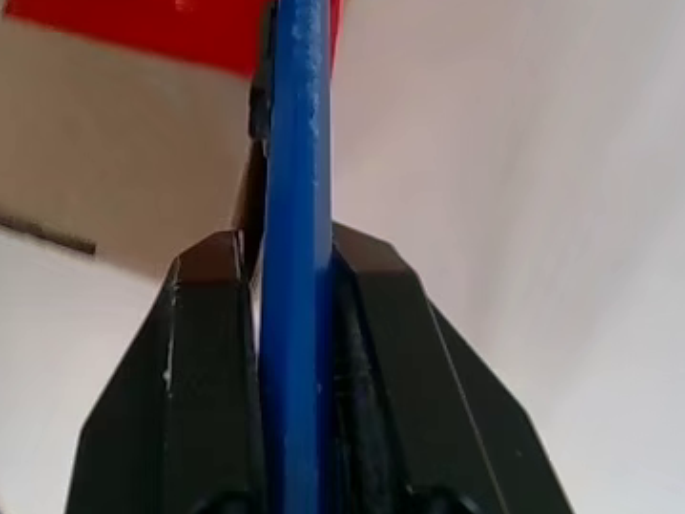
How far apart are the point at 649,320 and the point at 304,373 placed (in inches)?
6.35

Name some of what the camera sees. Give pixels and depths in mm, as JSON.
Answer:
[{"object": "cutter", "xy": [302, 243], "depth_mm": 74}]

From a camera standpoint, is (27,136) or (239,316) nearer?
(239,316)

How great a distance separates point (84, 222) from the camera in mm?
138

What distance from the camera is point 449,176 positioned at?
0.204m

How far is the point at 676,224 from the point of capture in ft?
0.658

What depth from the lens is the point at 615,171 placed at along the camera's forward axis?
0.199 meters

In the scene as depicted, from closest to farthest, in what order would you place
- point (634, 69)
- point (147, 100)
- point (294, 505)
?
point (294, 505), point (147, 100), point (634, 69)

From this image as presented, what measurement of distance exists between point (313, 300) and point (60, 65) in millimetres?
86

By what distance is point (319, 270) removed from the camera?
0.074 metres

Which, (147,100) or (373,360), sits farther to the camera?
(147,100)

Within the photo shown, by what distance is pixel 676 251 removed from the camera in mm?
202

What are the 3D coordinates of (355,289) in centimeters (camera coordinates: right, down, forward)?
(0.1, 0.3, 7.3)

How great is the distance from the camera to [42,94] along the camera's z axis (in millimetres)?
133

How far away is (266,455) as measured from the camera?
0.214ft

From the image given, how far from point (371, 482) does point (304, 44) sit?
0.048 metres

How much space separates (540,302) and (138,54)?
0.129 m

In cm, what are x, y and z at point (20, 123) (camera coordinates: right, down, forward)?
(-6.1, -2.5, 13.5)
